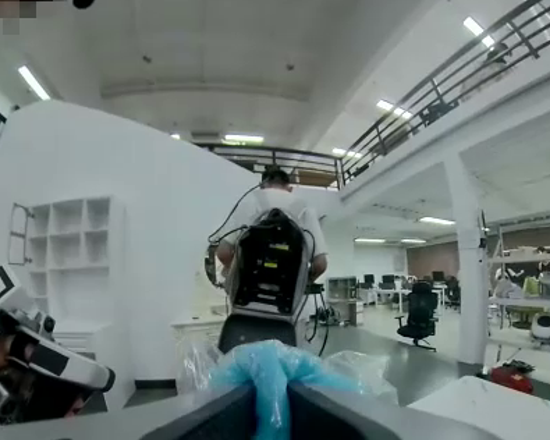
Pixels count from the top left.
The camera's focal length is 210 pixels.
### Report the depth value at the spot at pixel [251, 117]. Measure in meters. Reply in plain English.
The range from the camera to the spot at pixel [251, 117] is 6.22 m.

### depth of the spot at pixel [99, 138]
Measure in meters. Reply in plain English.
In this image, the depth of the spot at pixel [99, 138] is roughly 1.95 m.

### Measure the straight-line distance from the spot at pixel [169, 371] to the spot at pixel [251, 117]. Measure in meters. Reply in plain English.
The spot at pixel [169, 371] and the spot at pixel [251, 117] are 6.46 m apart.

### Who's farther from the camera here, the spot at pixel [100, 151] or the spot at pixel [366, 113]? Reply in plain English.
Between the spot at pixel [100, 151] and the spot at pixel [366, 113], the more distant from the lens is the spot at pixel [366, 113].

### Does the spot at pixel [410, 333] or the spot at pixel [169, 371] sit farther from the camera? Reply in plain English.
Comparing how far the spot at pixel [410, 333] and the spot at pixel [169, 371] are from the camera, the farther is the spot at pixel [410, 333].

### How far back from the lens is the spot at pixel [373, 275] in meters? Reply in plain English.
The distance from the camera to the spot at pixel [373, 275] is 5.95 m.

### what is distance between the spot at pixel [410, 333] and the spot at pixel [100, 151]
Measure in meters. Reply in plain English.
The spot at pixel [100, 151] lies at a distance from the spot at pixel [410, 333] of about 4.51 m.

